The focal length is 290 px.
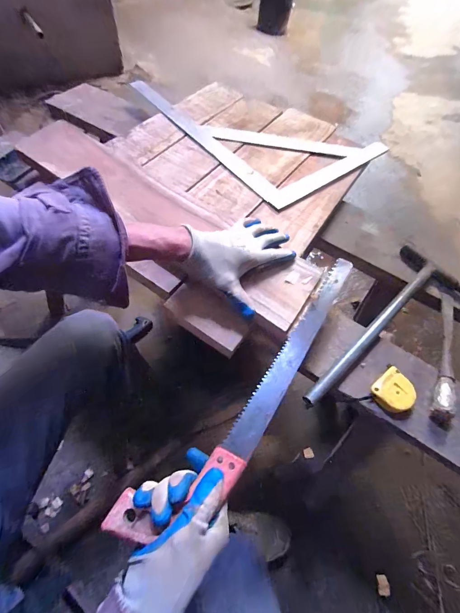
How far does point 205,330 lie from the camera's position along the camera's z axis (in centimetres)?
45.2

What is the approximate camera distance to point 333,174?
2.203ft

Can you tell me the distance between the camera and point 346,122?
6.128 ft

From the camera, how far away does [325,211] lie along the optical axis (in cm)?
61.1

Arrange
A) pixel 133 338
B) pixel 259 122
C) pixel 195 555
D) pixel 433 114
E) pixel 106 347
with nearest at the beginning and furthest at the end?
1. pixel 195 555
2. pixel 106 347
3. pixel 259 122
4. pixel 133 338
5. pixel 433 114

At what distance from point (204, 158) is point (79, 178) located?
1.260 feet

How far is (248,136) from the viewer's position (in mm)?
717

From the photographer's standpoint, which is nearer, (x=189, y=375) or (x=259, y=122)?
(x=259, y=122)

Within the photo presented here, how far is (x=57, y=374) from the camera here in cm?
47.0

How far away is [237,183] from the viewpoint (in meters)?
0.630

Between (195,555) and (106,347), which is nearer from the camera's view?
(195,555)

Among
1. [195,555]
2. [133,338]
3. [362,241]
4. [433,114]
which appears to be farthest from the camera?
[433,114]

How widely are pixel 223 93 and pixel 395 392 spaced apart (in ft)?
2.780

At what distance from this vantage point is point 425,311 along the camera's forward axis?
42.67 inches

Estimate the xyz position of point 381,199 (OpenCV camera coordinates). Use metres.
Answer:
(0.864, -0.612, 1.655)

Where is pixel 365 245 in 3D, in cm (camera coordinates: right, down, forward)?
(28.9, -13.0, 62.0)

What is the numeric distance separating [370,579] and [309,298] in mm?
756

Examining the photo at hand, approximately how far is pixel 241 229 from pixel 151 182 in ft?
0.698

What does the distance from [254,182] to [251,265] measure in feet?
0.919

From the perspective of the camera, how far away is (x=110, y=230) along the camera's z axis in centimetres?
34.0

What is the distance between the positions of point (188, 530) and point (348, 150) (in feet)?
2.668

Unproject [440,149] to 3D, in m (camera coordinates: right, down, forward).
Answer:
(1.308, -0.974, 1.802)

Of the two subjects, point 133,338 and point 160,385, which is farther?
point 133,338
